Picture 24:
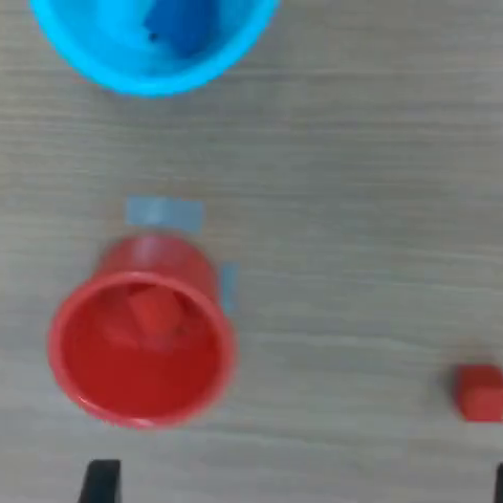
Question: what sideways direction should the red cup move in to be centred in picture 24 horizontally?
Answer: Right.

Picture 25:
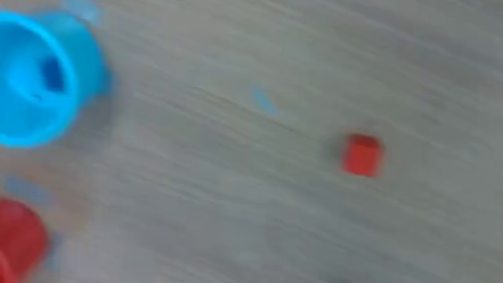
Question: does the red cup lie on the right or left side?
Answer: Left.

